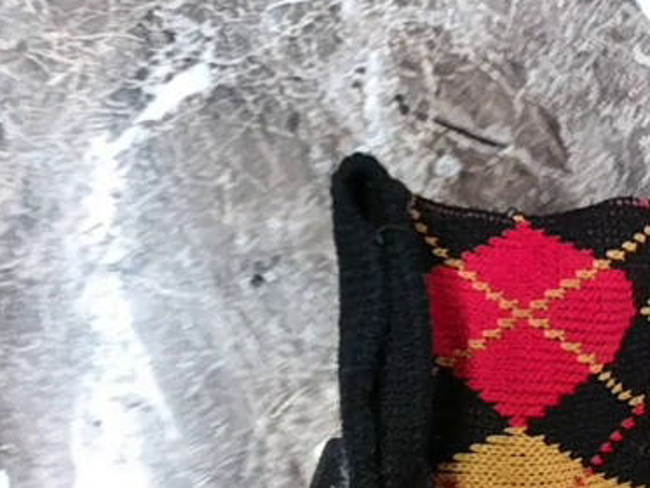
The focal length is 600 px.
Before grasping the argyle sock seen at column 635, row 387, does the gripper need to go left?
no

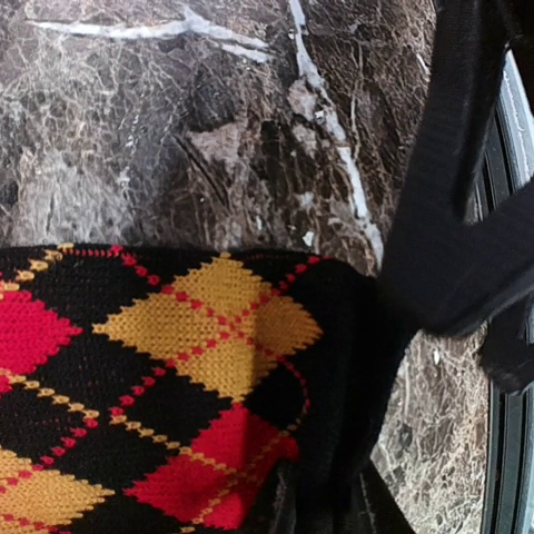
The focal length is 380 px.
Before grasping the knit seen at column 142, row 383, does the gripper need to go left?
yes

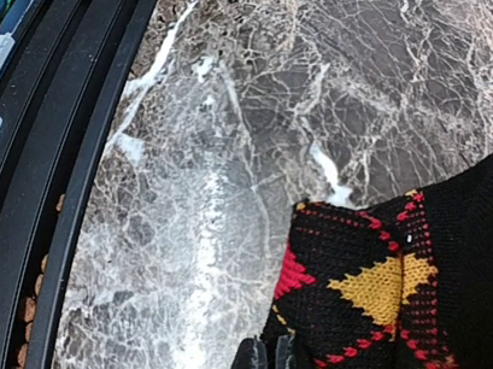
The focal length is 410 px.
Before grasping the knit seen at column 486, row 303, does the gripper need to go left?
no

